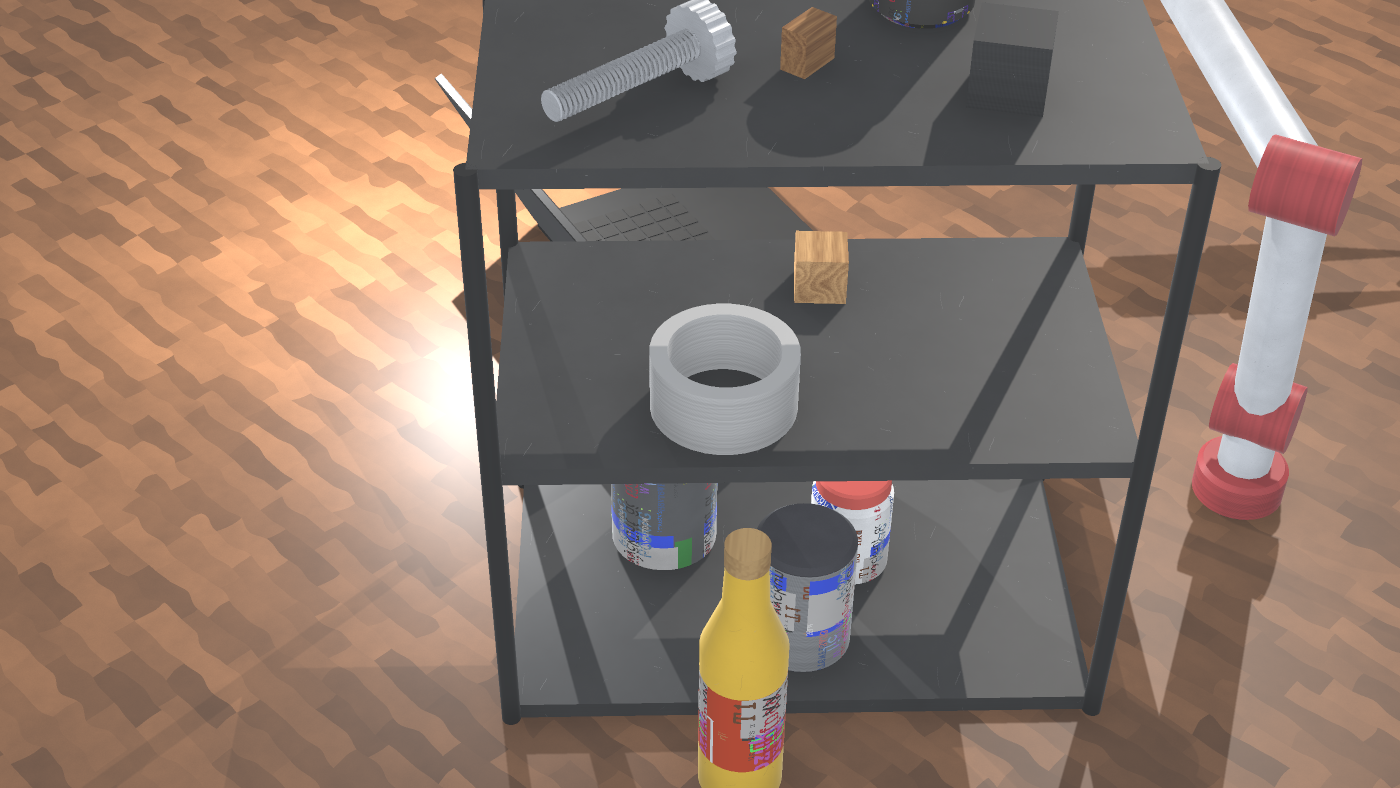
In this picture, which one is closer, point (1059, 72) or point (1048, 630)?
point (1059, 72)

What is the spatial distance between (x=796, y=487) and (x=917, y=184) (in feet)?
1.668

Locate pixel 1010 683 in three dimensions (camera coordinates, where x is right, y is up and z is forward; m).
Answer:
(0.229, -0.214, 1.420)

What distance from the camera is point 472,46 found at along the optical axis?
6.995 ft

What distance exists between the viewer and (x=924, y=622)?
146.6 cm

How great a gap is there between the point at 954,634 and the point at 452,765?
387 mm

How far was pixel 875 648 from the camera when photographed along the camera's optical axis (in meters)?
1.445

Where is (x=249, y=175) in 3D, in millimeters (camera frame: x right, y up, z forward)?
(-453, 220, 1937)

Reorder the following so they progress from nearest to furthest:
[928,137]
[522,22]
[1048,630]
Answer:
[928,137], [522,22], [1048,630]

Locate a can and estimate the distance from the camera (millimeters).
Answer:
(812, 581), 1358 millimeters

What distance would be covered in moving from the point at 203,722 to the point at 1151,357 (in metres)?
0.878

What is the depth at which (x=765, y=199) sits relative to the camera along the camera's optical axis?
6.209 ft

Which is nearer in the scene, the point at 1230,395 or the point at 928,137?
the point at 928,137

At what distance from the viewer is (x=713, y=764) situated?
1329 millimetres

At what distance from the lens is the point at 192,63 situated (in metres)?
2.099

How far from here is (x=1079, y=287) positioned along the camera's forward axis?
140.2 cm

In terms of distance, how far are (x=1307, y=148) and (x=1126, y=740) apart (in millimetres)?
440

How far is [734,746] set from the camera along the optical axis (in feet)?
4.285
